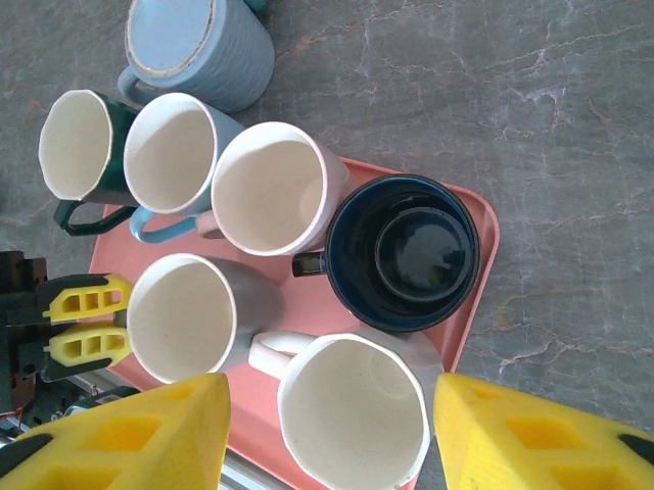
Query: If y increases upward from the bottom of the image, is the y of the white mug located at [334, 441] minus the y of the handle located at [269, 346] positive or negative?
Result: negative
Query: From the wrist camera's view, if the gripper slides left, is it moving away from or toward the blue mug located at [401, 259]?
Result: away from
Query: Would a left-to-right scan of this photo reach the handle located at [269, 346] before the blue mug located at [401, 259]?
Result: yes
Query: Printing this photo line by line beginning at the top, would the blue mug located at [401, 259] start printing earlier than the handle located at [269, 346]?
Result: yes
